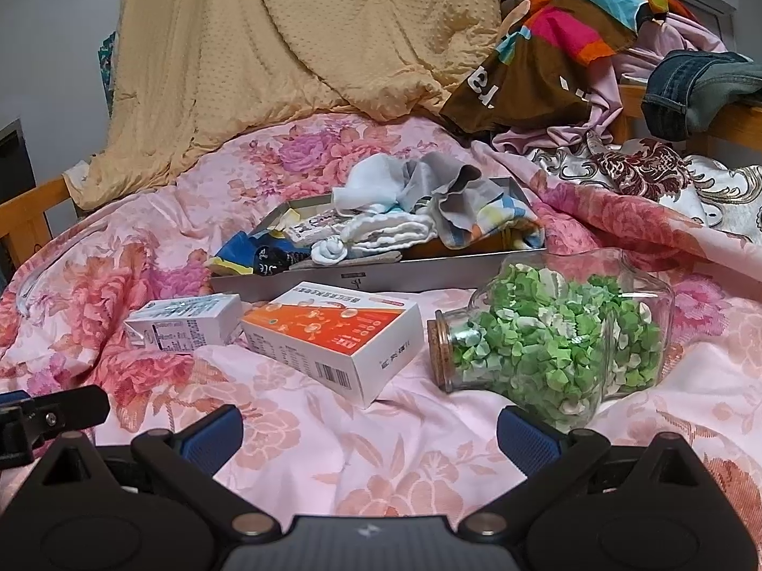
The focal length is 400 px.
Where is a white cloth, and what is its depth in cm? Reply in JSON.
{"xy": [369, 234], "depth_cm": 35.9}
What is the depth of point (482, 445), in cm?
21.6
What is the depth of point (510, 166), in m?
0.584
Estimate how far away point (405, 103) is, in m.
0.762
